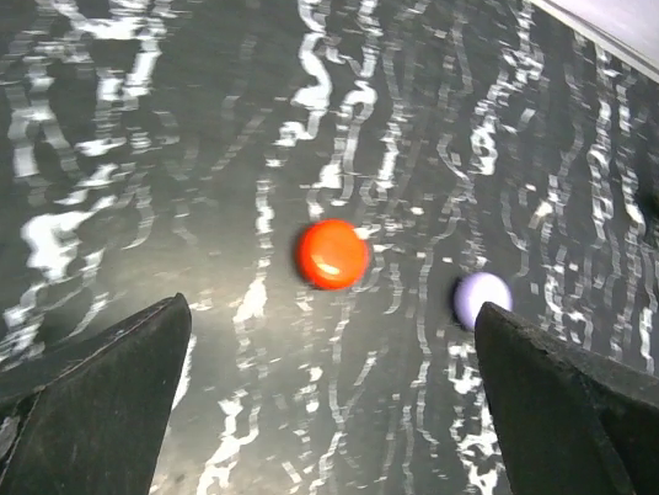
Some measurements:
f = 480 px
What's the depth to the spot at pixel (164, 83)? No need to be exact. 32 cm
Report the point-to-point distance between the spot at pixel (164, 83) and the spot at pixel (90, 351). No need to be exact. 26 cm
What's the 3D distance the spot at pixel (368, 222) to the spot at pixel (209, 58)? No need to be exact. 16 cm
Given the spot at pixel (90, 351) and the spot at pixel (209, 58), return the one closer to the camera. the spot at pixel (90, 351)
Range to the spot at pixel (347, 31)? No need to be exact. 38 cm
